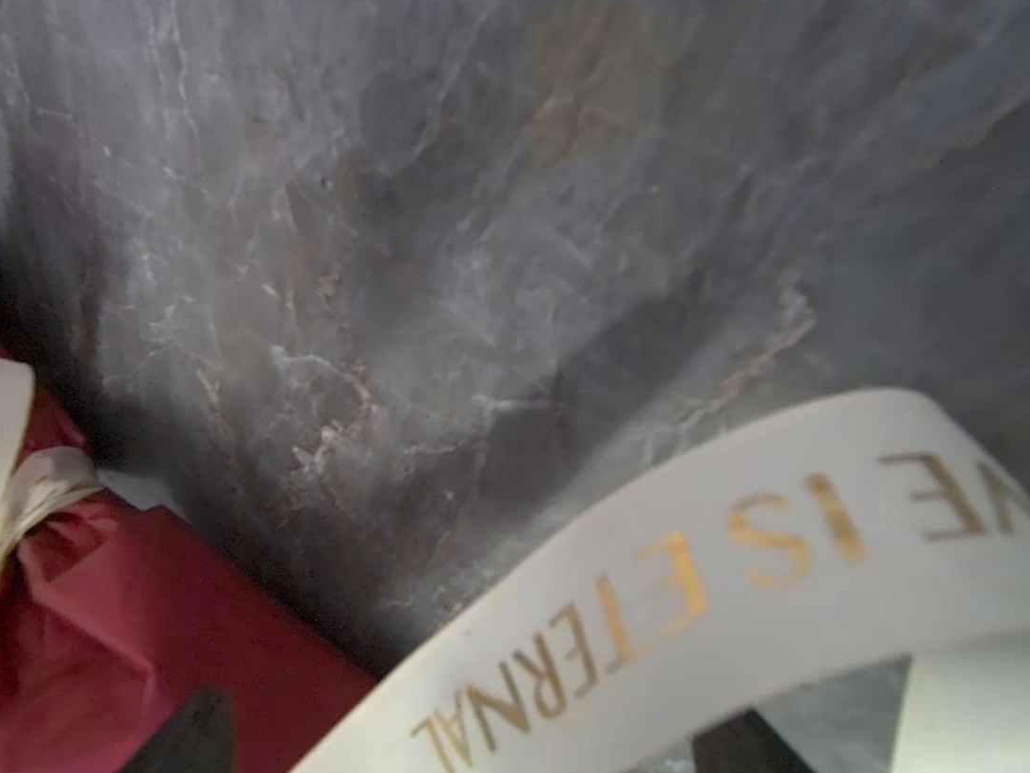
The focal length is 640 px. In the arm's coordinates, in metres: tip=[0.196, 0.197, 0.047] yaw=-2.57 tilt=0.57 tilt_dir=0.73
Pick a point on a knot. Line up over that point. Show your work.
Knot: at (22, 512)
Spot straight below the gripper: (459, 713)
Offset right in the image ≈ -0.126 m
Offset up in the image ≈ -0.024 m (as if seen from straight overhead; perspective puts the point's pixel above the landing spot)
Image right, in the arm's axes = (cos(yaw), sin(yaw)) = (cos(-2.57), sin(-2.57)) = (-0.841, -0.541)
Image up, in the arm's axes = (-sin(yaw), cos(yaw)) = (0.541, -0.841)
Move = offset right × image right + offset up × image up = -0.126 × (-0.841, -0.541) + (-0.024) × (0.541, -0.841) = (0.093, 0.088) m
New position = tip + move = (0.196, 0.197) + (0.093, 0.088) = (0.289, 0.285) m
Length of the move = √(0.093² + 0.088²) = 0.128 m
Lined up already (within 0.02 m)? 0.128 ≥ 0.02, so no
